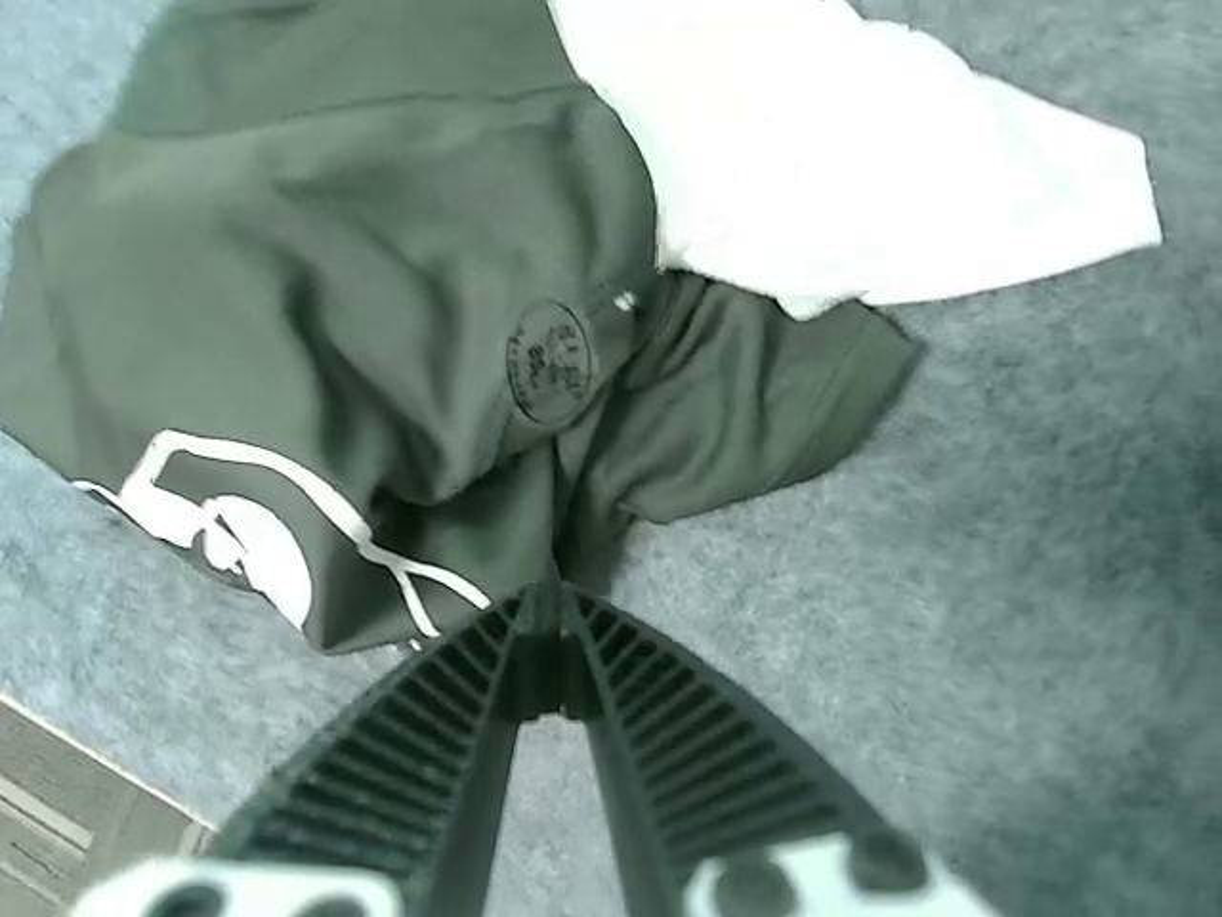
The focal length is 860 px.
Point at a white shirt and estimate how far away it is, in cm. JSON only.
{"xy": [841, 155], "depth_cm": 23.5}
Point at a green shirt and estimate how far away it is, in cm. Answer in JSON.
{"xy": [361, 323], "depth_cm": 21.5}
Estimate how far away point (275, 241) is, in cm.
20.9
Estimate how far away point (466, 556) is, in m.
0.23
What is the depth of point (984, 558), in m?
0.25
